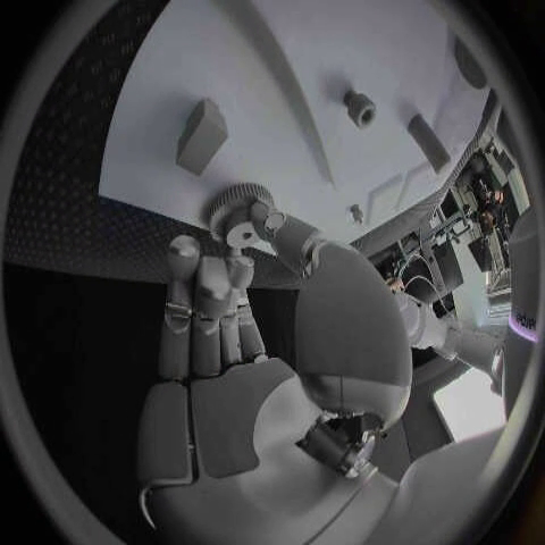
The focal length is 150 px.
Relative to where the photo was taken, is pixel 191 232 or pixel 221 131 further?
pixel 191 232

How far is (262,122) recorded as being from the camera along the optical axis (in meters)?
0.072

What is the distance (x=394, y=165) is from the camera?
0.391 ft

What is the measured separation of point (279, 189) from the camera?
0.411 ft

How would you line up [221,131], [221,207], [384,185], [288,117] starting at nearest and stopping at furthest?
[221,131] → [288,117] → [221,207] → [384,185]

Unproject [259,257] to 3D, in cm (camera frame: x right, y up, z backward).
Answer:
(-1.4, 1.9, -24.2)

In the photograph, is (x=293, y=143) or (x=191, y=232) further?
(x=191, y=232)

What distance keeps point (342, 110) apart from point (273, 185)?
7.1 cm

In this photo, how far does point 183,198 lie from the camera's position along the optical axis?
0.327 ft

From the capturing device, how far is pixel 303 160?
0.104 metres

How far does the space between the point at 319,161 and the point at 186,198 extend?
10.8 cm

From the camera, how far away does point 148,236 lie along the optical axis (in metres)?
0.119

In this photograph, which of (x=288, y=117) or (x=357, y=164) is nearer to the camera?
(x=288, y=117)

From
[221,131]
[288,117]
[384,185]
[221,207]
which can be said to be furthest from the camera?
[384,185]

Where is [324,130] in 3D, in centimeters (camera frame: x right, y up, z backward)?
(3.3, 6.8, -7.2)

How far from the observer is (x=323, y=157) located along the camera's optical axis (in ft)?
0.345

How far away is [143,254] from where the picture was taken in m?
0.136

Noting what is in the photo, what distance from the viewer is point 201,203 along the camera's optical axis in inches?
4.40

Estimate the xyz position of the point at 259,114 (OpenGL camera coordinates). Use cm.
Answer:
(-0.5, 7.0, -6.8)

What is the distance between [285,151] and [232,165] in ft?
0.124

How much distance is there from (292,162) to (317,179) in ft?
0.114

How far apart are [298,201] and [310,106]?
0.296 ft

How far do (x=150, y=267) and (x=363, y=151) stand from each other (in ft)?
0.818
